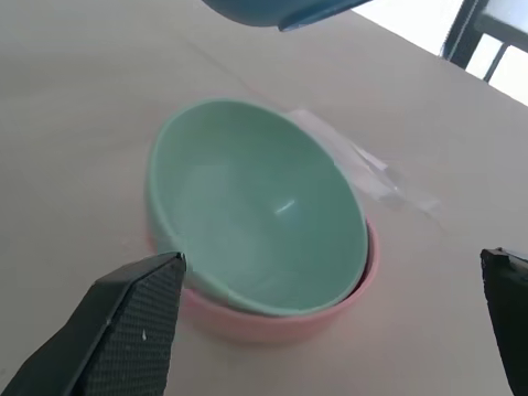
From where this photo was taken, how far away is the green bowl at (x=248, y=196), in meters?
0.288 meters.
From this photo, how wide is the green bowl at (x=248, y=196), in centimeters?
13.1 centimeters.
